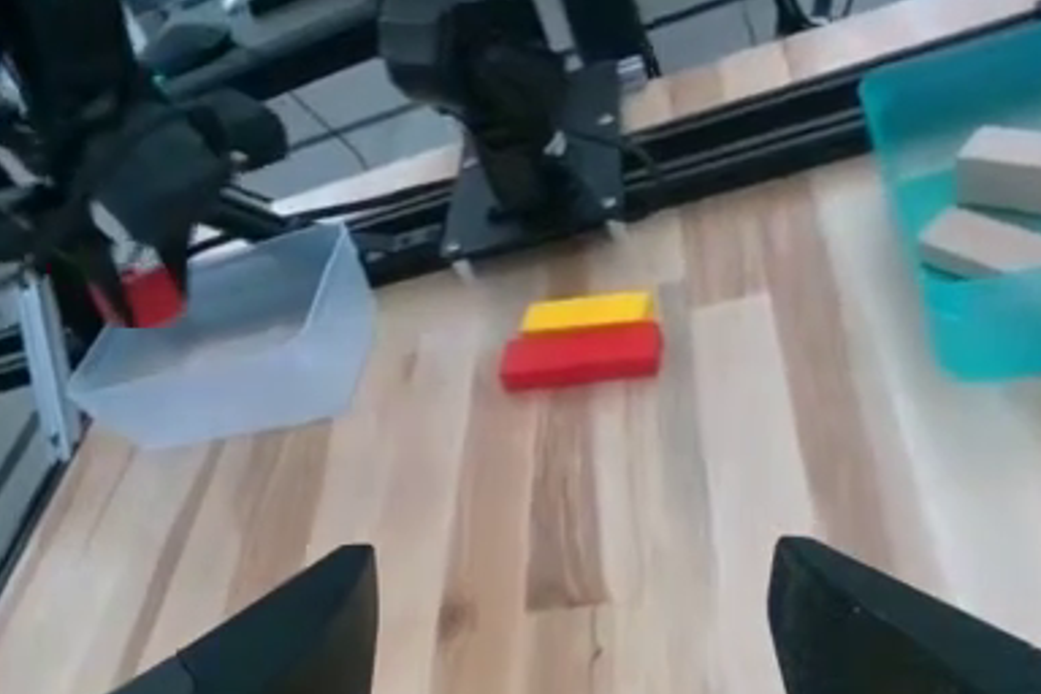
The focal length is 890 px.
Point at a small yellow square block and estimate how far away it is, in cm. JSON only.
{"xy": [616, 307], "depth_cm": 50.6}
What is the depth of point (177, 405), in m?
0.567
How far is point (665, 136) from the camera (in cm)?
60.0
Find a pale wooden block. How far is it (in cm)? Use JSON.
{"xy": [1031, 172], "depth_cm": 43.8}
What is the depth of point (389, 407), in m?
0.545
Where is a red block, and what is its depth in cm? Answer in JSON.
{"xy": [562, 359], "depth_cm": 49.3}
